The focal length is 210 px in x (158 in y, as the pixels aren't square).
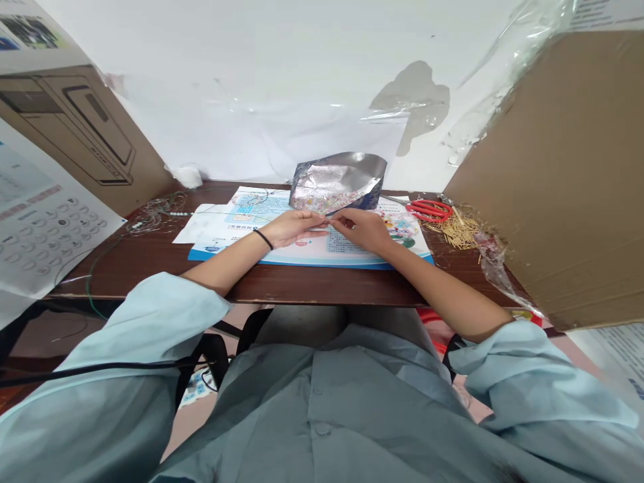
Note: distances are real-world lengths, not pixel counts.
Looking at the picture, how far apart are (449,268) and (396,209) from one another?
20.8 centimetres

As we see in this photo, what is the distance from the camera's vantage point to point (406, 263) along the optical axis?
0.313 metres

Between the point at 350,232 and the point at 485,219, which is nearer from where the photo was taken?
the point at 350,232

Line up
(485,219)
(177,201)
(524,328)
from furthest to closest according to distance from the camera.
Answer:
(177,201), (485,219), (524,328)

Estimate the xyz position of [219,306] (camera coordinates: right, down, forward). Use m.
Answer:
(-0.129, 0.110, 0.282)

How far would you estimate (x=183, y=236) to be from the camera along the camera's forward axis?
0.412 metres

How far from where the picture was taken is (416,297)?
32.4 centimetres

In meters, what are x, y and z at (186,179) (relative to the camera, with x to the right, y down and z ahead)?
(-0.307, -0.187, 0.514)

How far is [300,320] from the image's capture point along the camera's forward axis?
451 millimetres

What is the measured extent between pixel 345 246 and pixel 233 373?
0.411m

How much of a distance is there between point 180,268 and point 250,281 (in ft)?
0.390

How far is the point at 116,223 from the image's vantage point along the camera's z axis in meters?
0.434

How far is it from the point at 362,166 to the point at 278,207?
0.760ft

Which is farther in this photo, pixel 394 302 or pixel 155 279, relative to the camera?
pixel 394 302

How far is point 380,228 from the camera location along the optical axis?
1.076 feet

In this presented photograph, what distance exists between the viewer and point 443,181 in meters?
0.524

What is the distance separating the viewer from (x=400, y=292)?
12.93 inches

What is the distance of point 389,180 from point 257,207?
1.102ft

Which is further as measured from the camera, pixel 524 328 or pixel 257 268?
pixel 257 268

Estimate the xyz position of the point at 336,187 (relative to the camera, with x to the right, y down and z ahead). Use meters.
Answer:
(0.037, -0.172, 0.510)

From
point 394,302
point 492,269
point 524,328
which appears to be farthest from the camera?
point 492,269

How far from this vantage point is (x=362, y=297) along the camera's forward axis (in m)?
0.320

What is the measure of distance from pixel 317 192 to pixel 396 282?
1.041ft
